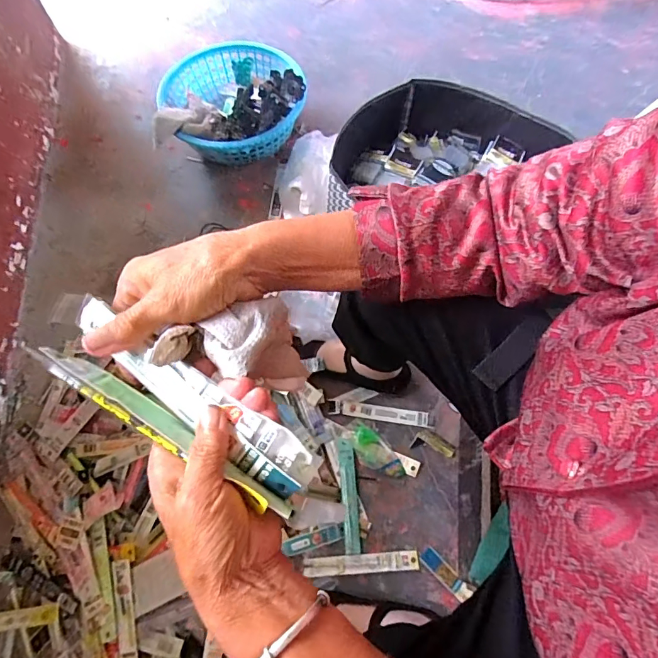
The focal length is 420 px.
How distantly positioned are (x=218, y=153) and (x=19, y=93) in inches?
18.95

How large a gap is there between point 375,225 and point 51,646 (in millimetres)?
806

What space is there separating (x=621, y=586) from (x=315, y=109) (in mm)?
1142

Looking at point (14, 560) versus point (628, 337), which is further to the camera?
point (14, 560)

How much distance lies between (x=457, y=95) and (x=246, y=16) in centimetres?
76.3

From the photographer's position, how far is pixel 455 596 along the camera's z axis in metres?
0.642

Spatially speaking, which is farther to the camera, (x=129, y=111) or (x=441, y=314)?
(x=129, y=111)

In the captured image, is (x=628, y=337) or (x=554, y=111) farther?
(x=554, y=111)

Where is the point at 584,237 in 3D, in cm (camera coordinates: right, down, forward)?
(14.7, -5.3, 24.5)

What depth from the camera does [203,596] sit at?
232 mm

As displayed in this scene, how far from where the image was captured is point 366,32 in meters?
1.176

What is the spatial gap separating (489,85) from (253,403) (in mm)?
1229

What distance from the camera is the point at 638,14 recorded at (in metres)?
1.236

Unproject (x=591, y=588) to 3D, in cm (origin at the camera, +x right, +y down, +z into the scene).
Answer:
(12.7, 12.6, 20.5)

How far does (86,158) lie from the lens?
1.073m

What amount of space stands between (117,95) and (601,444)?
1359 mm

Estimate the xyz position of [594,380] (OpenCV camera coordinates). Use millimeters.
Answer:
(140, 27, 224)

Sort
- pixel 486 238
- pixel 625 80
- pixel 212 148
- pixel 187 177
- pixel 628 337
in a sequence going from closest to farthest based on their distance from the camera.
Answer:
pixel 628 337, pixel 486 238, pixel 212 148, pixel 187 177, pixel 625 80

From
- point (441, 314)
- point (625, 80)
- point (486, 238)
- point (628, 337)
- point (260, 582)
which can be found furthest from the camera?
point (625, 80)

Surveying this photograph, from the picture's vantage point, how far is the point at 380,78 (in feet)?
3.762

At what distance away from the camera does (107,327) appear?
0.835ft

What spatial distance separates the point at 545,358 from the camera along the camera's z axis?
0.274 metres

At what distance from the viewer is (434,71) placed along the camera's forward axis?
118.2 centimetres
